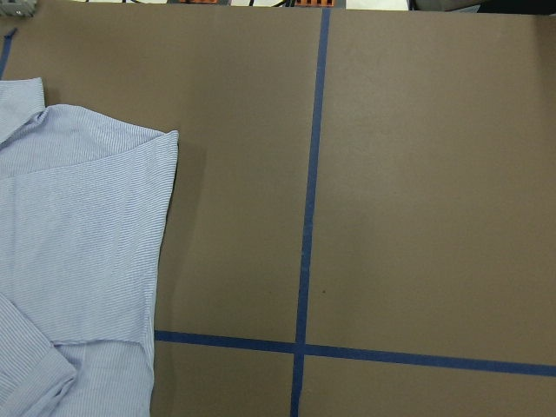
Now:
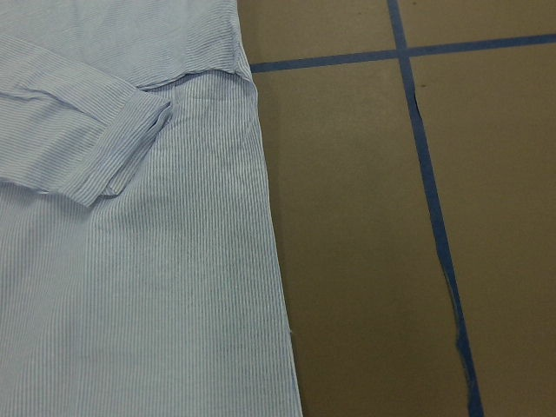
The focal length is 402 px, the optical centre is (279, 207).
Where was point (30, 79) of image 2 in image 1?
out of view
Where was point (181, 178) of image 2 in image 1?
out of view
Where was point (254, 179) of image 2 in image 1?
out of view
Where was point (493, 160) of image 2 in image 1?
out of view
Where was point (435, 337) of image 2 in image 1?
out of view
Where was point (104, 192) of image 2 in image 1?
out of view
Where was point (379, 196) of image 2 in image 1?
out of view
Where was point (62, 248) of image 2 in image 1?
out of view
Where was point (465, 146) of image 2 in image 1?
out of view
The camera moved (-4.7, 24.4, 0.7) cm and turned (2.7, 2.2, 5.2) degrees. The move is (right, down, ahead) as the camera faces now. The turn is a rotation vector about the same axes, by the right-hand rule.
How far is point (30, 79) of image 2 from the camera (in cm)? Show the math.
Match in image 1: out of view, so can't triangulate
Depth by eye ≈ 37.8 cm
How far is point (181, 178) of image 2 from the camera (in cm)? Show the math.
Match in image 1: out of view, so can't triangulate
Depth by eye ≈ 33.8 cm
